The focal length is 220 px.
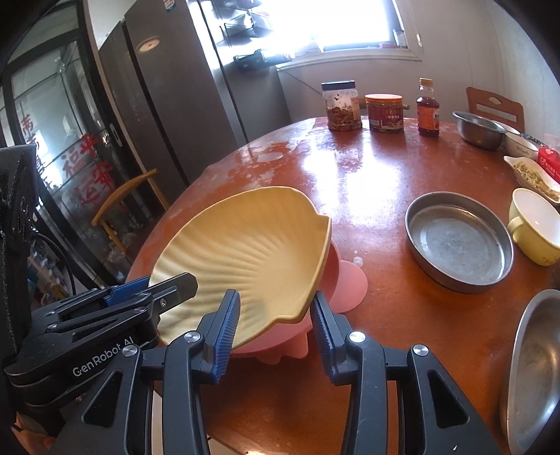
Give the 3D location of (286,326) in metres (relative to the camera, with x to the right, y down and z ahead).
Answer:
(0.007, 0.060, 0.139)

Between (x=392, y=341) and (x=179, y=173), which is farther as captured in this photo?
(x=179, y=173)

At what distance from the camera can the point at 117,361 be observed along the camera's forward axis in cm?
5.4

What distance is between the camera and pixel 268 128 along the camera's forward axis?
109.7 cm

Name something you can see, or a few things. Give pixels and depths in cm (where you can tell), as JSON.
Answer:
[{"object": "yellow shell-shaped plate", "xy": [245, 238], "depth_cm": 18.1}, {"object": "round reddish table", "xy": [368, 175], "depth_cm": 31.1}, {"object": "steel dish", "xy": [536, 368]}, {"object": "shallow metal pan", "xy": [459, 242], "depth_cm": 17.4}, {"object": "pink bowl", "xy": [336, 277], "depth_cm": 15.6}, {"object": "yellow cup", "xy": [536, 228]}]

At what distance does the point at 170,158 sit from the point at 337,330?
1353mm

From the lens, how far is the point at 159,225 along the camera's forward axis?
0.36m

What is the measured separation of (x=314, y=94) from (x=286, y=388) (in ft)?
4.83

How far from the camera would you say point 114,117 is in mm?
1053

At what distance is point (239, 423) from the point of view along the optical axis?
0.12m

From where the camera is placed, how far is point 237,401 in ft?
0.43

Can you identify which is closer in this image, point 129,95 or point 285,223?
point 285,223

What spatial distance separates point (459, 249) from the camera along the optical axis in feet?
0.55

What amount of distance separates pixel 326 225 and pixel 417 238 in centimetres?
13.1

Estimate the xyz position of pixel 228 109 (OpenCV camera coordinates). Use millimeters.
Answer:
(-207, -566, 802)

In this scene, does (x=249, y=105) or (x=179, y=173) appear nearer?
(x=249, y=105)

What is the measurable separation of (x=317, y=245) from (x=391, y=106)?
1.575ft

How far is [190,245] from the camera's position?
0.603 feet
